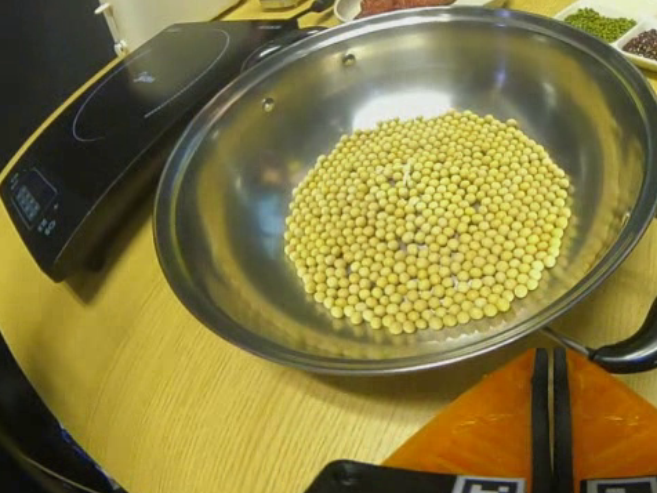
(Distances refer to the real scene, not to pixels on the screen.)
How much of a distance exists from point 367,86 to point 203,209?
0.15 meters

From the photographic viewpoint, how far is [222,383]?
0.791 ft

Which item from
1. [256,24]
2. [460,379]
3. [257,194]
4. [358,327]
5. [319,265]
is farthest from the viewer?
[256,24]

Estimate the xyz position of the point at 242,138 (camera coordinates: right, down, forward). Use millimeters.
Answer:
(-63, -76, 295)

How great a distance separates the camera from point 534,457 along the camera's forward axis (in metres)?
0.09

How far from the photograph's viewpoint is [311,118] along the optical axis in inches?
12.16

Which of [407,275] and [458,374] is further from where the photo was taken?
[407,275]

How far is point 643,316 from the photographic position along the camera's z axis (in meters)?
0.17

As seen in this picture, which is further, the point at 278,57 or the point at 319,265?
the point at 278,57

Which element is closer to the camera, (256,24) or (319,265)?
(319,265)

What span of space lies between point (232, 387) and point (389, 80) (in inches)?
9.87

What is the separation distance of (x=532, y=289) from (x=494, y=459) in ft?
0.42

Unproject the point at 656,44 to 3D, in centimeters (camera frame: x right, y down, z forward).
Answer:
(27.8, -20.7, 27.4)

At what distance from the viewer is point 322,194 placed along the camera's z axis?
283 millimetres

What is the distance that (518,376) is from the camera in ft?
0.40

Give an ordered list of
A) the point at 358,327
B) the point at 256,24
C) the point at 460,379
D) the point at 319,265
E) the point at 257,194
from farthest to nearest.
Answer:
1. the point at 256,24
2. the point at 257,194
3. the point at 319,265
4. the point at 358,327
5. the point at 460,379

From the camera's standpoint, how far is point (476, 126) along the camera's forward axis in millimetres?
271

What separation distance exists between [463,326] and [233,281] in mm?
121

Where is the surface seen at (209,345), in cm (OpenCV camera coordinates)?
(-7.8, 6.7, 25.9)

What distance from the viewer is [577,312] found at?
19.1 cm

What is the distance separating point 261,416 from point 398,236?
5.41 inches

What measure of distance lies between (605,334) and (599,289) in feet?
0.10

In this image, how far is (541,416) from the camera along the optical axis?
10.0 cm
